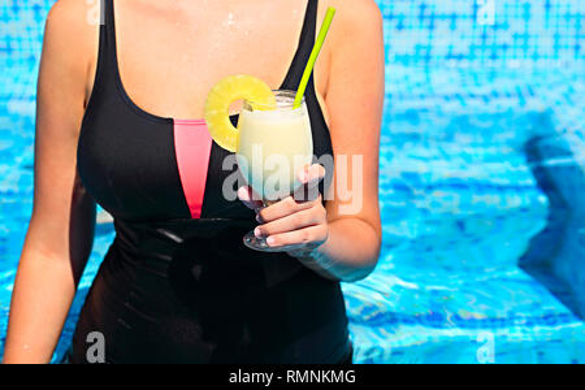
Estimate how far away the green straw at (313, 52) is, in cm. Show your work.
Edge pixels: (332, 7), (294, 108)
True span ~ 10.8 cm
Span in the image = sqrt((332 - 294)**2 + (108 - 7)**2) = 108 px
Focal length ~ 1290 px
Distance from the camera = focal length * true span / span in the image = 1290 * 10.8 / 108 = 129.0 cm
